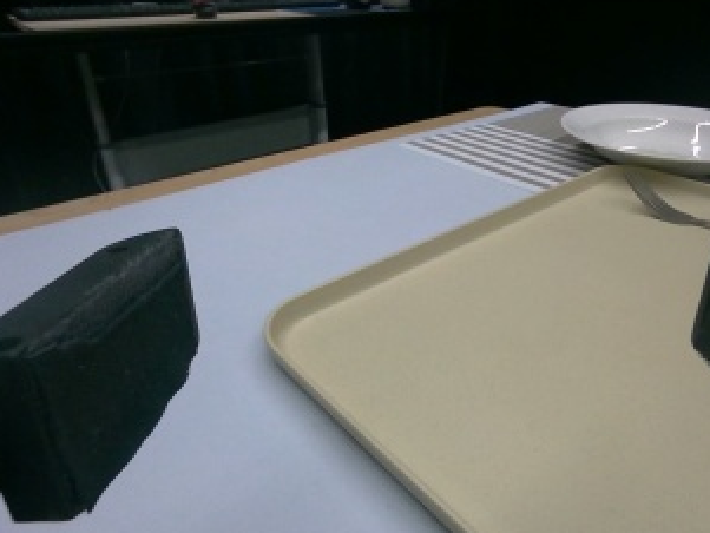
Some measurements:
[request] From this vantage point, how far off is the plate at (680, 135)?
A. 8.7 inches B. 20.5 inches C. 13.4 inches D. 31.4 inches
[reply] B.
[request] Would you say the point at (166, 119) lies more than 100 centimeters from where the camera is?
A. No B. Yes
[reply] B.
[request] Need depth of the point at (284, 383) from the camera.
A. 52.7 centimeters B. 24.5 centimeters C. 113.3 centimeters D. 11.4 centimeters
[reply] B.
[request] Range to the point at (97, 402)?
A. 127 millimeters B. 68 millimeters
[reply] B.
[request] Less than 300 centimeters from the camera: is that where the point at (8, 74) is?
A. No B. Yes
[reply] B.
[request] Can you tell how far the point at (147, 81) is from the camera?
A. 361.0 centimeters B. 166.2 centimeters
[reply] B.
